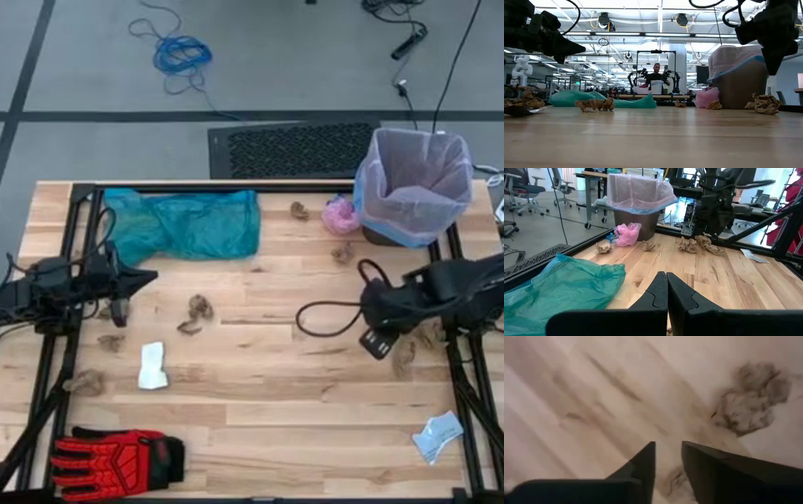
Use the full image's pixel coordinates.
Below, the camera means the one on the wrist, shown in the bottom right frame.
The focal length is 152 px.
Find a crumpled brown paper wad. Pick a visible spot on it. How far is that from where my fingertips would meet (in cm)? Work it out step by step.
Where the fingertips would meet: pixel (668, 446), depth ≈ 10.9 cm
Crumpled brown paper wad: pixel (749, 399), depth ≈ 18.8 cm
Ahead = object depth − fingertip depth = 18.8 − 10.9 = 7.9 cm
Right of the fingertips ≈ 10.9 cm
Down from the fingertips ≈ -4.6 cm
Total distance = √(ahead² + right² + down²) = √(7.9² + 10.9² + (-4.6)²) = 14.2 cm
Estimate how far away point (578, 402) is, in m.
0.219
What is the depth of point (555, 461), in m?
0.245
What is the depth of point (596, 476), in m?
0.242
